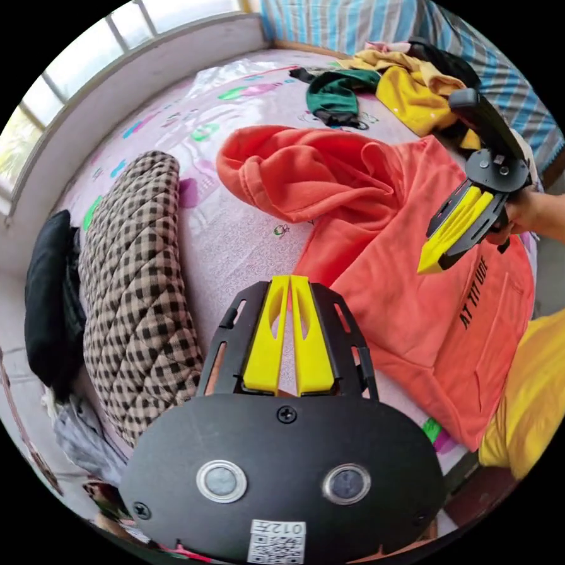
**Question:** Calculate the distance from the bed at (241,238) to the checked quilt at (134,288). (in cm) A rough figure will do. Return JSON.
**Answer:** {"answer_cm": 18}

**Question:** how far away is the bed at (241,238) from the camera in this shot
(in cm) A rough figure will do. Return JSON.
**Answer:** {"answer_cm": 28}

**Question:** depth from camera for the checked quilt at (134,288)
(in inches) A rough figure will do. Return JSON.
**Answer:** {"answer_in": 7}

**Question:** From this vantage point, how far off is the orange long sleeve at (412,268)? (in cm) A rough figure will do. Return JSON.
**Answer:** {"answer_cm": 22}

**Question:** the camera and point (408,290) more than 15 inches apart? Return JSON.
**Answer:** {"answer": false}

